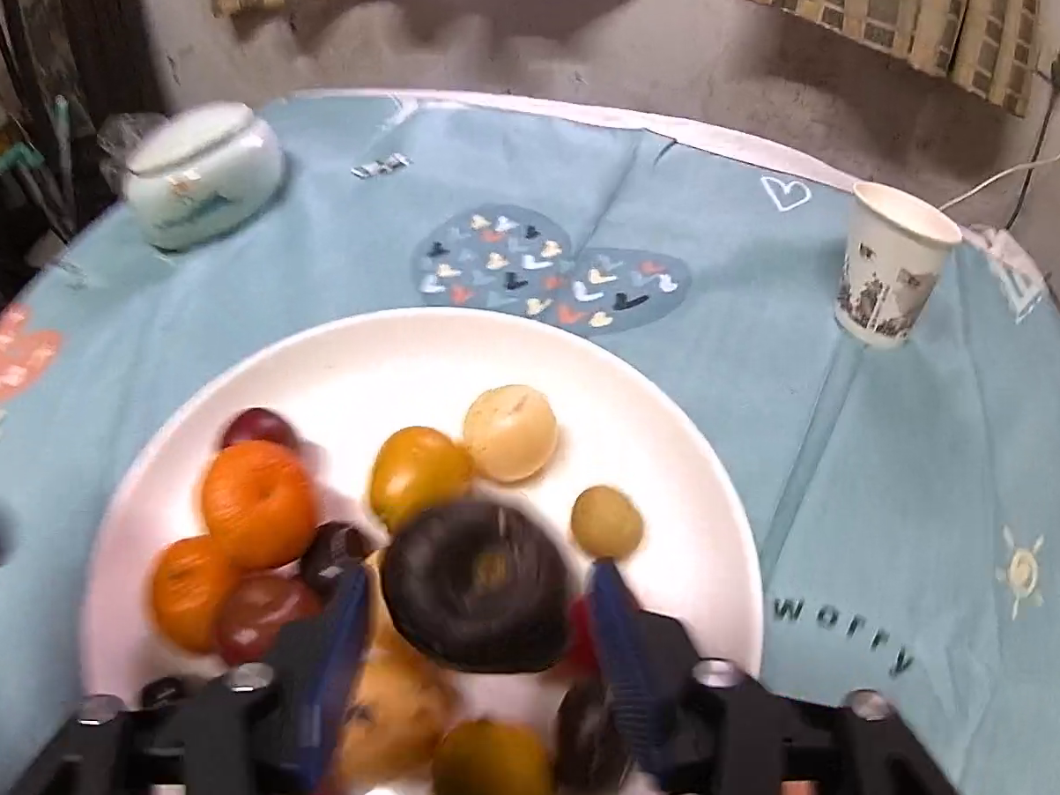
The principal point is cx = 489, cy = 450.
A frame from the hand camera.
Query: x, y, z in centimeters of the white patterned paper cup relative to the camera (x right, y down, z forward)?
Result: (21.4, -10.1, 20.5)
